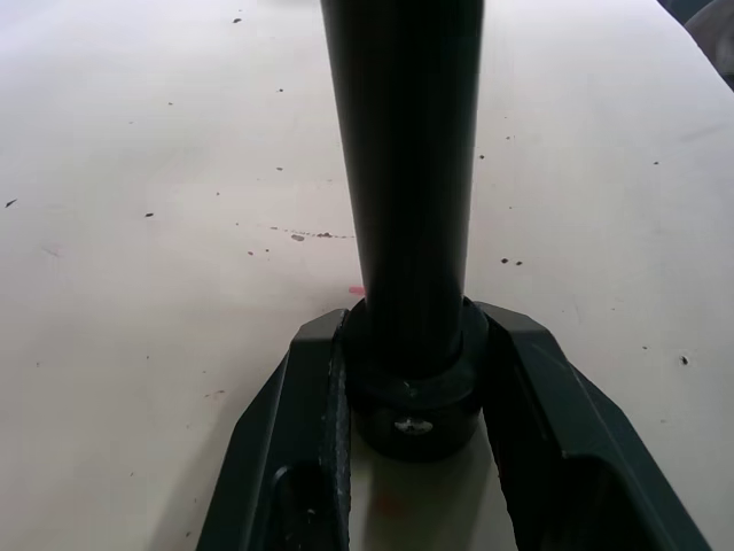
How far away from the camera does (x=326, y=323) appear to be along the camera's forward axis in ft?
0.28

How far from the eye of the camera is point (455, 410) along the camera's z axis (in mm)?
77

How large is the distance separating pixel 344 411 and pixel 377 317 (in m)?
0.02

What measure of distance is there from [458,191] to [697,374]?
0.303 feet

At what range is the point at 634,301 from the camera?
0.13m

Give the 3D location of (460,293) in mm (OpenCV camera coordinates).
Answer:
(15, 3, 72)

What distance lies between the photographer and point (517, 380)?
0.07m

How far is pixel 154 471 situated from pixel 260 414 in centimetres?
5.2

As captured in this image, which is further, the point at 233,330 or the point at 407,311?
the point at 233,330

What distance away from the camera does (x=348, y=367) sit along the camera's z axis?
7.9 centimetres

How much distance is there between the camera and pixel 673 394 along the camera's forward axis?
0.11m

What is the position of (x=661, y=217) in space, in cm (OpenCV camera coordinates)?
(9.8, -2.0, 15.1)

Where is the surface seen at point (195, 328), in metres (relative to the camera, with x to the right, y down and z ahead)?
(-0.048, 0.015, 0.125)

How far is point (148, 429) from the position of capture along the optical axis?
0.11 metres

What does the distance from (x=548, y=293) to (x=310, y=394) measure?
0.09 meters

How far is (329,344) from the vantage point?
0.247ft

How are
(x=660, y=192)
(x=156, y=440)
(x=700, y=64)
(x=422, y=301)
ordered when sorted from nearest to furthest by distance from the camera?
(x=422, y=301)
(x=156, y=440)
(x=660, y=192)
(x=700, y=64)

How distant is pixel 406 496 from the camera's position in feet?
0.30

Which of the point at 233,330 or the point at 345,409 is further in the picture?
the point at 233,330

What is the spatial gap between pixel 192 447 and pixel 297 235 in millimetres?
72

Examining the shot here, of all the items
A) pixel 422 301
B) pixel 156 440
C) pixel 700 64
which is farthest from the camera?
pixel 700 64

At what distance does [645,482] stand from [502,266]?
0.286 feet

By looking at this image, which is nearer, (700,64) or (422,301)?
(422,301)
